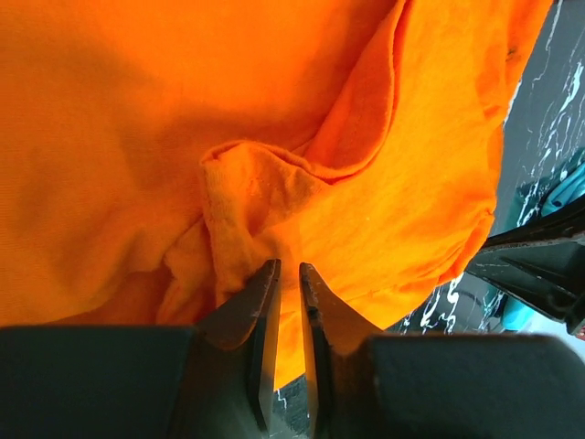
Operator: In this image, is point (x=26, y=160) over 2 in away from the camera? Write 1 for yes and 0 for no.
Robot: 1
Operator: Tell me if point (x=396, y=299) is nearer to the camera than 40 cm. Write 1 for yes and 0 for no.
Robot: 1
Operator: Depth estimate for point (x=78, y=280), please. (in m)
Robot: 0.098 m, roughly.
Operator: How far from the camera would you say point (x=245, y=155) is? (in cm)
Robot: Point (x=245, y=155) sits about 11.2 cm away.
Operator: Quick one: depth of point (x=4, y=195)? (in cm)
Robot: It's about 8.2 cm away.
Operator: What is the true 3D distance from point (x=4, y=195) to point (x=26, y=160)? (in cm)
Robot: It's about 0.9 cm.
